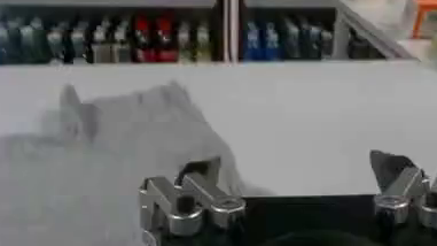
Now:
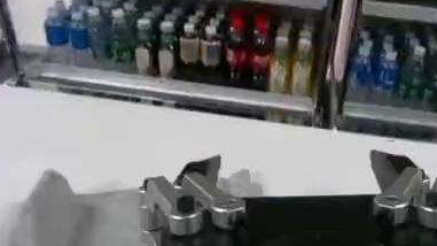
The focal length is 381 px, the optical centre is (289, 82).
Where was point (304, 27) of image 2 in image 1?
[200, 23]
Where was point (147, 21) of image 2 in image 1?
[57, 35]
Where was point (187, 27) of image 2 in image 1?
[97, 35]
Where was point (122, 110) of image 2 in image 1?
[90, 68]
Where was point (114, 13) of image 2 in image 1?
[22, 31]
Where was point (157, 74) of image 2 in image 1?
hidden
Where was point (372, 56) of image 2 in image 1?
[259, 40]
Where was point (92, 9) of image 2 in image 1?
out of view
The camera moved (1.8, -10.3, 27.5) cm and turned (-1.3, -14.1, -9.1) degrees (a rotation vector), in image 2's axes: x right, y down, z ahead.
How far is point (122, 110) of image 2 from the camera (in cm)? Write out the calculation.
Same point in image 1: (90, 68)
Lens distortion: small
Without the rotation = (90, 68) rotated by (1.3, 14.1, 9.1) degrees = (202, 39)
Parallax in x = 202 − 122 = 80 px
Pixels from centre = 202 − 289 = -87 px
Depth = (focal length × move right − pixels from centre × move ahead) / parallax = (381 × 1.8 − (-87) × 27.5) / 80 = (685.8 − (-2392.5)) / 80 = 3078.3 / 80 = 38.5 cm
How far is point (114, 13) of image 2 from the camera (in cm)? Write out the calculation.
Same point in image 1: (22, 31)
Lens distortion: small
Without the rotation = (22, 31) rotated by (1.3, 14.1, 9.1) degrees = (152, -1)
Parallax in x = 152 − 114 = 38 px
Pixels from centre = 152 − 289 = -137 px
Depth = (focal length × move right − pixels from centre × move ahead) / parallax = (381 × 1.8 − (-137) × 27.5) / 38 = (685.8 − (-3767.5)) / 38 = 4453.3 / 38 = 117.2 cm
